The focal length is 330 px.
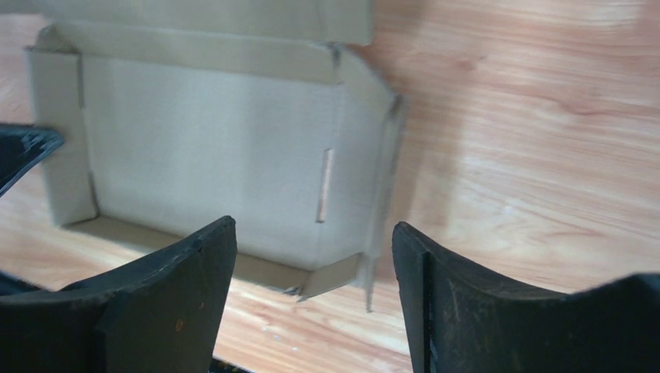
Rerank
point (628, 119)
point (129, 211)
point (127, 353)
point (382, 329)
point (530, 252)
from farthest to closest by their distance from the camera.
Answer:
point (129, 211)
point (382, 329)
point (530, 252)
point (628, 119)
point (127, 353)

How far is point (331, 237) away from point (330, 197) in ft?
0.091

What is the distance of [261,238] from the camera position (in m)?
0.240

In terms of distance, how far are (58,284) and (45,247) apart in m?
0.039

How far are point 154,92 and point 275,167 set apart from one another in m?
0.103

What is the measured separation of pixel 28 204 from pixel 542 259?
0.411 meters

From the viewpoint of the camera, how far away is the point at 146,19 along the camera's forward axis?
0.609 feet

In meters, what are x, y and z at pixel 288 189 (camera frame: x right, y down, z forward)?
(-0.026, 0.003, 0.225)

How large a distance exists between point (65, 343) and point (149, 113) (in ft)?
0.710

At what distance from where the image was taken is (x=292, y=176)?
22.1 cm

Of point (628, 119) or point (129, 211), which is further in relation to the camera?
point (129, 211)

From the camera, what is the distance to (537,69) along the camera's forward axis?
17.0 centimetres

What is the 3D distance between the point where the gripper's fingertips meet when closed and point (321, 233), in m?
0.079

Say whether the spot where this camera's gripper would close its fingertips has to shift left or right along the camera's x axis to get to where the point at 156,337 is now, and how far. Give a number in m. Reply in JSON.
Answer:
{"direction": "left", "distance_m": 0.036}

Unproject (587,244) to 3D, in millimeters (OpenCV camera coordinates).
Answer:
(145, 33, 184)

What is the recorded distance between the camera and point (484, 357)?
6.3 cm

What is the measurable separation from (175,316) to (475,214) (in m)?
0.168

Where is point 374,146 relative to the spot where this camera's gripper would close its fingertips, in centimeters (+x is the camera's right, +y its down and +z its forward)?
(3.5, -4.1, 5.3)

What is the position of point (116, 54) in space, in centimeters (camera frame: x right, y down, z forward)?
(-14.5, -9.0, 22.8)

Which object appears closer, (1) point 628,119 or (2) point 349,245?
(1) point 628,119

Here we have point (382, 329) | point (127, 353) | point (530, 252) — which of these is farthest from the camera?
point (382, 329)

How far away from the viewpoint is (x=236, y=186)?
23.5cm

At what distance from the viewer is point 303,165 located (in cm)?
21.8

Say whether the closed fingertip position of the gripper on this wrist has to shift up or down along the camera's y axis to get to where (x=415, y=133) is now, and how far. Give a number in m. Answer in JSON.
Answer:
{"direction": "up", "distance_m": 0.048}

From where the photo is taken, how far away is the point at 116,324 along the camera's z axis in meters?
0.066

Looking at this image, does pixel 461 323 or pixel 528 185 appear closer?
pixel 461 323

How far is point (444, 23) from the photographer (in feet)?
0.577
